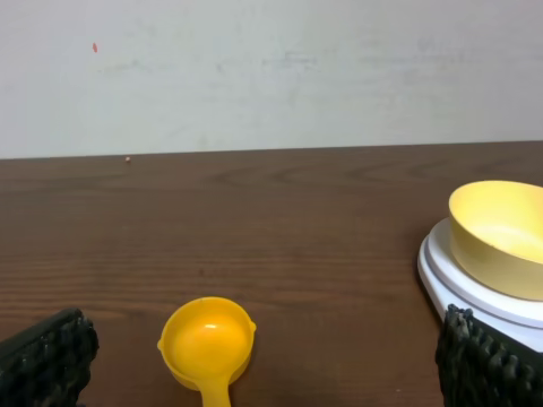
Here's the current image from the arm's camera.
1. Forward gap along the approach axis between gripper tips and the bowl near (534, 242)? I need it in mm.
About 205 mm
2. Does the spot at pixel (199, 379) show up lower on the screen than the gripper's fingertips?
Yes
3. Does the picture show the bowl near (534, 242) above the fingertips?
Yes
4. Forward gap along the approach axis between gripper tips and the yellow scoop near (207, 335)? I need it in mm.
About 138 mm
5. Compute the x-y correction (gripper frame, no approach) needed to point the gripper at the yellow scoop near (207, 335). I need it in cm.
Left 4.7 cm / down 14.3 cm
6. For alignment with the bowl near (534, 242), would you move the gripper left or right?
Right
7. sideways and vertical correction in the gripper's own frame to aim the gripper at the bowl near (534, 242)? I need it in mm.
Right 235 mm / down 100 mm
